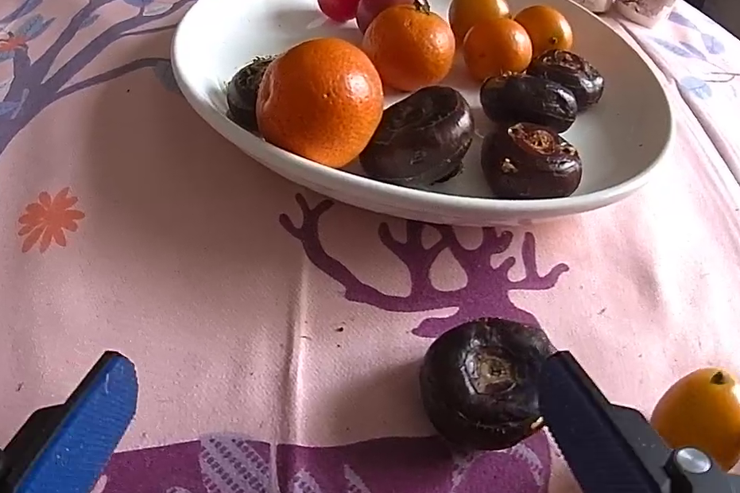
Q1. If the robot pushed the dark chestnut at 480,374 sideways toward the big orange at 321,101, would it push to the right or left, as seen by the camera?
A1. left

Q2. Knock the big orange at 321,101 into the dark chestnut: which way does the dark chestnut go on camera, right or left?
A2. right

